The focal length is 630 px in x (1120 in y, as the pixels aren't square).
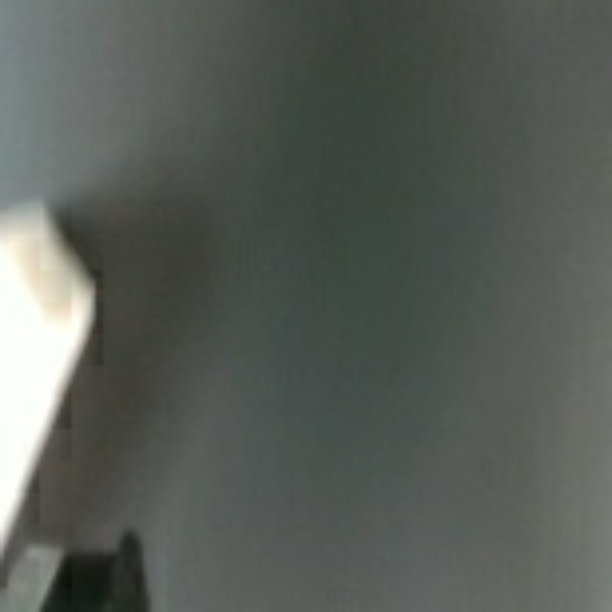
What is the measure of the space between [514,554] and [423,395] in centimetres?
3.8

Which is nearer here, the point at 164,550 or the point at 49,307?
the point at 49,307

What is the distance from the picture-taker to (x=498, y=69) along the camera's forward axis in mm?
170

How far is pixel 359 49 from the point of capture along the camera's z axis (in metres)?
0.174

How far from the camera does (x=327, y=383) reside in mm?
183

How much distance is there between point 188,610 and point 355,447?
0.187 ft

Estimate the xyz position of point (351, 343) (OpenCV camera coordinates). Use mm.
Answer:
(13, 6, 182)

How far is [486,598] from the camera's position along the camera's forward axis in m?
0.183

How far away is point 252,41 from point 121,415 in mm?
73

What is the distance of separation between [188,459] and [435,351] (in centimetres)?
7.4

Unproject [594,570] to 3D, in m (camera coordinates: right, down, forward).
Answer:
(0.084, 0.044, 0.179)

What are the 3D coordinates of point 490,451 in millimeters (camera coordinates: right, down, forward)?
(54, 24, 180)

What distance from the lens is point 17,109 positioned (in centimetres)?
18.7

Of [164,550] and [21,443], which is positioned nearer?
[21,443]

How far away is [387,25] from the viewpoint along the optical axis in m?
0.173

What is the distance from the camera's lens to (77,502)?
19.5cm

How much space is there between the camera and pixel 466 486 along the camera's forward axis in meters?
0.181

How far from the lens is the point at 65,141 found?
186 millimetres

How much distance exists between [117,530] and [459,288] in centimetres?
10.8

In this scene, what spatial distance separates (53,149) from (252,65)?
0.193 feet
